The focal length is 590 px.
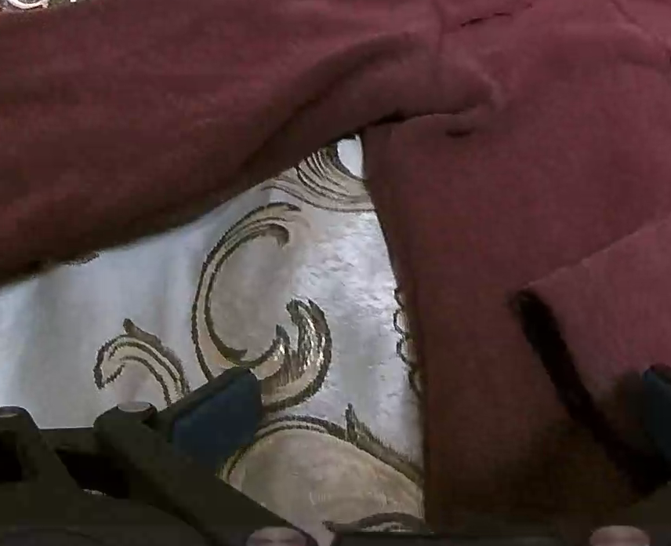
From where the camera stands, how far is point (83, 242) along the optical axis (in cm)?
17.3

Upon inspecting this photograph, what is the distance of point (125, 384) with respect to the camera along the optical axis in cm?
15.7

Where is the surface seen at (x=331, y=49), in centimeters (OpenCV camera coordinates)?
(-0.3, -8.7, 21.9)

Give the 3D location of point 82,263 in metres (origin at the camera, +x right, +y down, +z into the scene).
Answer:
(-0.082, -0.002, 0.177)

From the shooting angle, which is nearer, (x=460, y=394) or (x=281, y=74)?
(x=460, y=394)

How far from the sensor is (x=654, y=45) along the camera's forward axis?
0.738 ft

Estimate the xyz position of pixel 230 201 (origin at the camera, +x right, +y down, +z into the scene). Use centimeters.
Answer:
(-3.7, -2.4, 20.2)

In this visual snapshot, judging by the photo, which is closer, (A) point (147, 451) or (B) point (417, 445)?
(A) point (147, 451)

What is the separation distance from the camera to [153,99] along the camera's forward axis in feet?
0.627

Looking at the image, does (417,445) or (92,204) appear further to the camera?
(92,204)

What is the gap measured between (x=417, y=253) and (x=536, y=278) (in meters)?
0.037

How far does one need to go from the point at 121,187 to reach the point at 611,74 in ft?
0.649

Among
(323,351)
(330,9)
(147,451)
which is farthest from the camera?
(330,9)

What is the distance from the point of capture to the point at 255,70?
207 millimetres

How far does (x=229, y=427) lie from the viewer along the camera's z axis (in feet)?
0.413

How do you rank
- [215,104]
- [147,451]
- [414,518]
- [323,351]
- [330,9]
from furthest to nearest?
[330,9] > [215,104] > [323,351] > [414,518] > [147,451]

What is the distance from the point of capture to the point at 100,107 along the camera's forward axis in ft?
0.605

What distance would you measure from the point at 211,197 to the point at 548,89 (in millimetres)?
140

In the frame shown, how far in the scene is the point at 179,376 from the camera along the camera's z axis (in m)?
0.161

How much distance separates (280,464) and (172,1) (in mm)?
180

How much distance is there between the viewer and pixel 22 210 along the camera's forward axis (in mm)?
161

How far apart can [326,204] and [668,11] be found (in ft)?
0.704

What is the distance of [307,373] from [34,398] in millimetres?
80
